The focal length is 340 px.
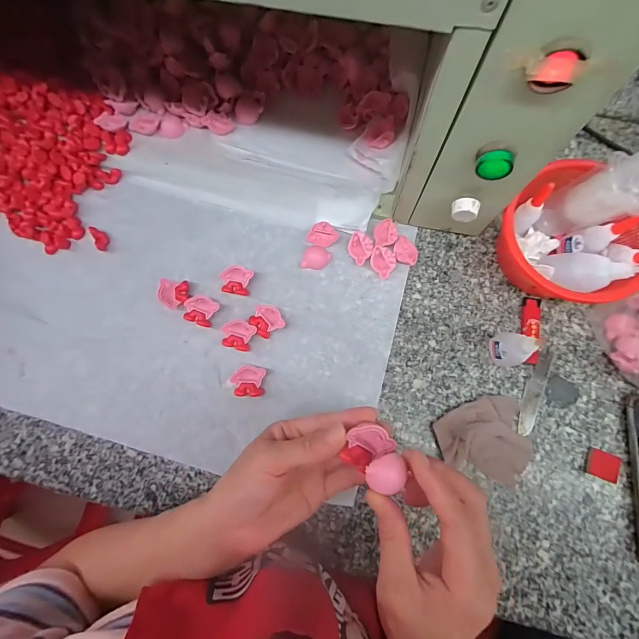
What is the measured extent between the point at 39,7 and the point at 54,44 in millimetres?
36

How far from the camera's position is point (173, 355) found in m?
0.389

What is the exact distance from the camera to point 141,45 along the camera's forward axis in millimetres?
417

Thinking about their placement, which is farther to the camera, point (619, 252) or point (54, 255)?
point (54, 255)

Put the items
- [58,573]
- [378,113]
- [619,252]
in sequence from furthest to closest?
[378,113], [619,252], [58,573]

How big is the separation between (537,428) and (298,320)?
0.287m

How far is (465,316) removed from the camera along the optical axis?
39.4cm

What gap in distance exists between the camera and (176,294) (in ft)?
1.284

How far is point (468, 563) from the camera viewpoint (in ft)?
0.614

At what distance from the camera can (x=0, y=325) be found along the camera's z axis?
402mm

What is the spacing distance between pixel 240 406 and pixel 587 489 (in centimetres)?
37.7

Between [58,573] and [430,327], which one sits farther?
[430,327]

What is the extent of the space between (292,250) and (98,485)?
0.338 meters

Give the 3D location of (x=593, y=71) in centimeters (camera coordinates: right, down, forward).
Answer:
(15.7, -14.2, 19.5)

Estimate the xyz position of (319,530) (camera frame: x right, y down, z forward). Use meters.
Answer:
(0.000, 0.219, 0.352)

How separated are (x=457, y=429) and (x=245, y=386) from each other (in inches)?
9.05

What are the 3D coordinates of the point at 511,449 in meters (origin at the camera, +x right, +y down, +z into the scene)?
(0.199, 0.135, 0.351)

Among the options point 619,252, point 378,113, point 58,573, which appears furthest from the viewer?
point 378,113

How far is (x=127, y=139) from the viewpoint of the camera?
1.396ft

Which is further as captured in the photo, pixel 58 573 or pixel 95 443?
pixel 95 443

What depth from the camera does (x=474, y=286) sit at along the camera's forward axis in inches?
15.80

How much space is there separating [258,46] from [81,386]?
454 mm

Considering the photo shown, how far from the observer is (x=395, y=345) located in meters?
0.389
